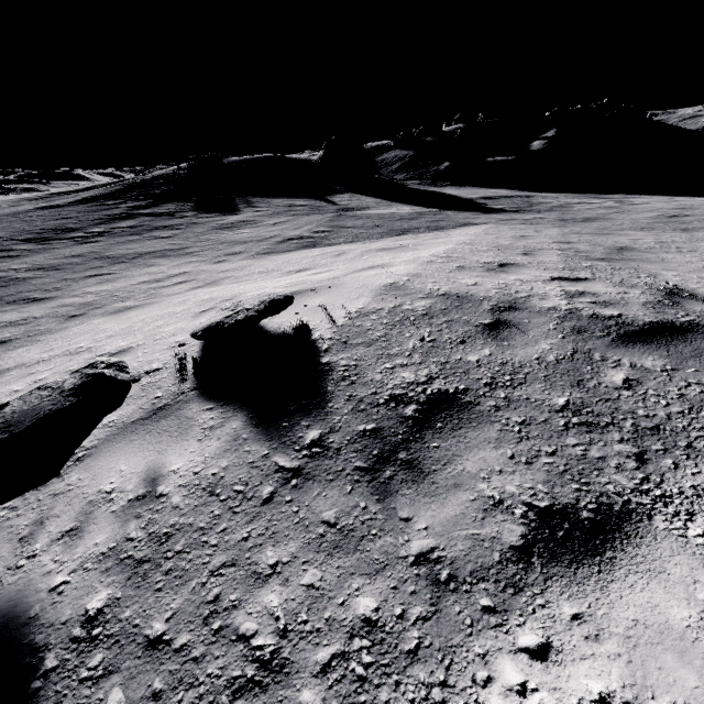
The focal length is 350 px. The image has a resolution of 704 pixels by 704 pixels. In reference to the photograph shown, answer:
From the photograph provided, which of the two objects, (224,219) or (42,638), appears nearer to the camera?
(42,638)

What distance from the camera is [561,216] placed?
14117 mm

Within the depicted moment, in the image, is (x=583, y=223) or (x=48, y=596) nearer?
(x=48, y=596)

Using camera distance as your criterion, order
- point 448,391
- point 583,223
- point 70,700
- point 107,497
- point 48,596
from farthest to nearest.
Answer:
1. point 583,223
2. point 448,391
3. point 107,497
4. point 48,596
5. point 70,700

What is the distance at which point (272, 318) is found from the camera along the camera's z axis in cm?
422

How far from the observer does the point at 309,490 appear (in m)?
2.03

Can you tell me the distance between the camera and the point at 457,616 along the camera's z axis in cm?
149

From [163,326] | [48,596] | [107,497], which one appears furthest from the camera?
[163,326]

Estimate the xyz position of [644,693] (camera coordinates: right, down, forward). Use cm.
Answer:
(98, 115, 118)

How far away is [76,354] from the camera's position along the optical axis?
4.95 meters

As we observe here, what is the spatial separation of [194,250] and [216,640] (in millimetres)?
12970

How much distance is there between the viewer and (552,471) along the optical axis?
2.04m

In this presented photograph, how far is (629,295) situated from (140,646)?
5255mm

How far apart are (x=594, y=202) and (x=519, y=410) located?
20.6 m

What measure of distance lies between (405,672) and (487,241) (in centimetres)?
814

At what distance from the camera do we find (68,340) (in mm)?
5867

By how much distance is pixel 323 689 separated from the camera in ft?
4.34

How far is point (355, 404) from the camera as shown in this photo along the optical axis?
261 cm

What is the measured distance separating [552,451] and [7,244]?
68.1 feet

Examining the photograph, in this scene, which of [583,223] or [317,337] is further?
[583,223]

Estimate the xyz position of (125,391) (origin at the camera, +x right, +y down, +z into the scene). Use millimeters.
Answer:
(-1289, 223, 2008)

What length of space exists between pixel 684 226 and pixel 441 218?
7.57 m

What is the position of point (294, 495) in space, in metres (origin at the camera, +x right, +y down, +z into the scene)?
(-0.33, 0.82, 2.01)
